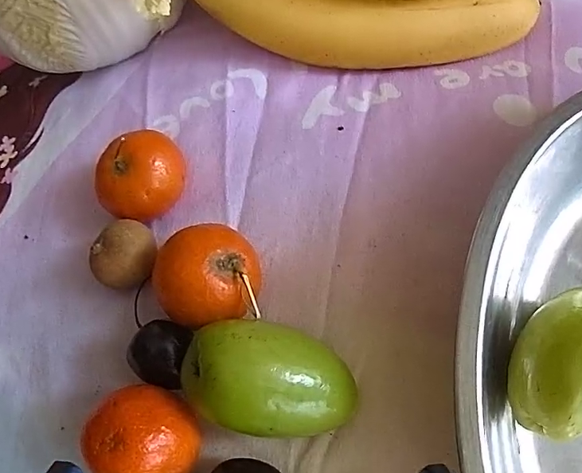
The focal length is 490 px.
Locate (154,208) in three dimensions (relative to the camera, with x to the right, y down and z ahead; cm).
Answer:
(-5.2, -1.2, 18.3)

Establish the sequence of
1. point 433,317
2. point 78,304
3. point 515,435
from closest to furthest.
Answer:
point 515,435 → point 433,317 → point 78,304

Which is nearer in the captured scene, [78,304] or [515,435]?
[515,435]

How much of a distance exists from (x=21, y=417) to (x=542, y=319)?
0.202m

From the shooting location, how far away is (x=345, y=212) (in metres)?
0.186

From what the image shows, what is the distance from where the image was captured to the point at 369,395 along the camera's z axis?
15.9 cm

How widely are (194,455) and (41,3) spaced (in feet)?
0.611

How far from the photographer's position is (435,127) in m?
0.195

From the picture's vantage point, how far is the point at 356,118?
0.203 meters

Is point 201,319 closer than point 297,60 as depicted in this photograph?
Yes

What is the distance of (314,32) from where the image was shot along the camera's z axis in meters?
0.199

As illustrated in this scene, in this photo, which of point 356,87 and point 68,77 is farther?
point 68,77

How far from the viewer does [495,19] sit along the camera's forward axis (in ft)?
0.648

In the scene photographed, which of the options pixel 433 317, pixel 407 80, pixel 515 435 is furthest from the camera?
pixel 407 80

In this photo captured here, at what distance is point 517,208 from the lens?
150 millimetres

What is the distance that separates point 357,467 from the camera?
0.150 m

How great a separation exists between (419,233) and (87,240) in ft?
0.445

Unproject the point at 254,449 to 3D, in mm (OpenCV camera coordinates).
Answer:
(-12, 73, 157)

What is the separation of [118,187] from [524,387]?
0.516ft

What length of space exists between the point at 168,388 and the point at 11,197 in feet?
0.439

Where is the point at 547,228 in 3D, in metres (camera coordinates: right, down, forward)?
(0.095, -0.007, 0.165)

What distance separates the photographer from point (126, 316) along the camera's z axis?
18.2cm
